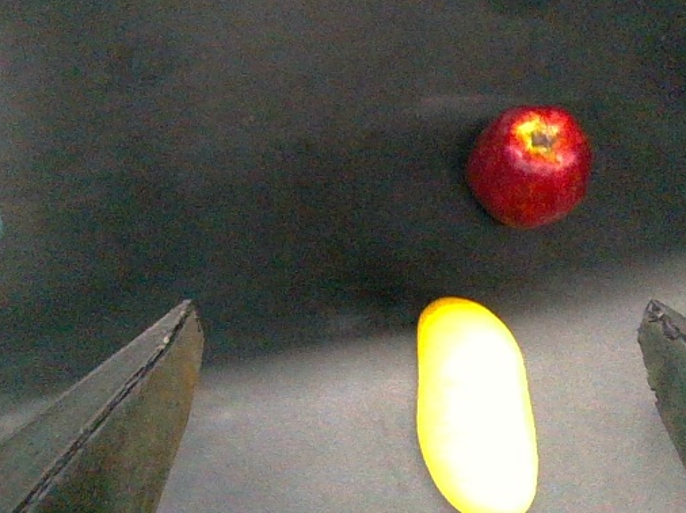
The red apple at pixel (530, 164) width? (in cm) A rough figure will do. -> About 8 centimetres.
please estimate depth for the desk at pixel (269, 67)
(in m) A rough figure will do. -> Roughly 0.44 metres.
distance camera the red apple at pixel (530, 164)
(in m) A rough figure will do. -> Depth: 0.31 metres.
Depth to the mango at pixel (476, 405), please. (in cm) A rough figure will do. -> Looks like 28 centimetres.
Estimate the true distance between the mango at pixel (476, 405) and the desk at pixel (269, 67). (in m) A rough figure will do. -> It comes to 0.30 metres.
